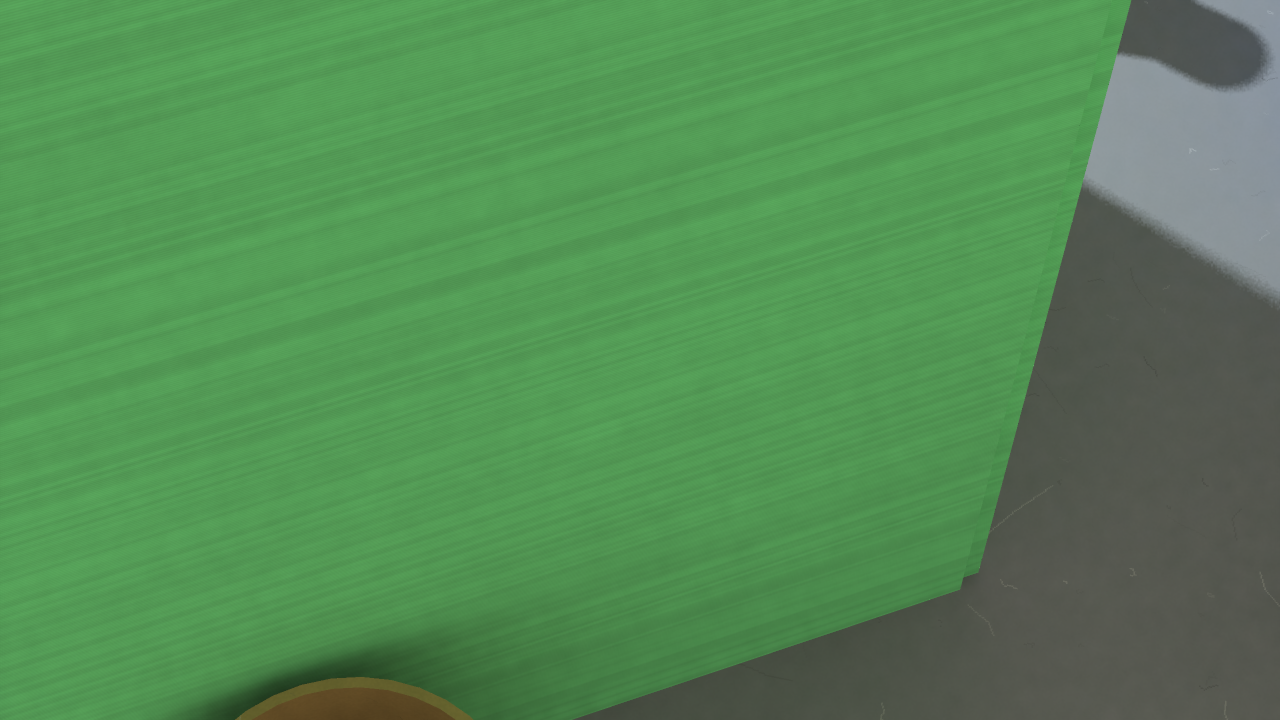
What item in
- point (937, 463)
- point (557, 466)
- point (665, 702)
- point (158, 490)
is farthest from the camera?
point (665, 702)

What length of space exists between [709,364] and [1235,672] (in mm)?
240

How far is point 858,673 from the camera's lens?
0.756m

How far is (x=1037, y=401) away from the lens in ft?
2.663

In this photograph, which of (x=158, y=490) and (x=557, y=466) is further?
(x=557, y=466)

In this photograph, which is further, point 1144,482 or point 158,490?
point 1144,482

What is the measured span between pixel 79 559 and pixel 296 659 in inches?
3.61

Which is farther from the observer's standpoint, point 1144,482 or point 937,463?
point 1144,482

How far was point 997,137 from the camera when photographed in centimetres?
57.6

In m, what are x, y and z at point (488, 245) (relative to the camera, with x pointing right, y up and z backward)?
(-0.033, 0.025, -0.538)

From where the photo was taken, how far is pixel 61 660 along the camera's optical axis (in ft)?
2.006

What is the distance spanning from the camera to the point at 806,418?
65.0 centimetres

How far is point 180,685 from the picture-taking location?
2.110 feet

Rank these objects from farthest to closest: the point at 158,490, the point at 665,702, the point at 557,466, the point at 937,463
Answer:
the point at 665,702 → the point at 937,463 → the point at 557,466 → the point at 158,490

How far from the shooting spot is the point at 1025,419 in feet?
2.651

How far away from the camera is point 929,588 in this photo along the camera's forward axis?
2.506 feet

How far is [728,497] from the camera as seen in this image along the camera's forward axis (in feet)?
2.196

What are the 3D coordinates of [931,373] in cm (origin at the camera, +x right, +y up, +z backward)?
(7.6, -0.4, -65.5)

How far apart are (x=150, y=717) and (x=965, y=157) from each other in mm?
256

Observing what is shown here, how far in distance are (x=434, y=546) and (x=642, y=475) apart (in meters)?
0.056

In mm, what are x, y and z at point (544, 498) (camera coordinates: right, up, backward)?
(-24, -35, -634)

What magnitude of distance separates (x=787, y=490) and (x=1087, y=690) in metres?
0.137

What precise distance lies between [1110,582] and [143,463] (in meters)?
0.340
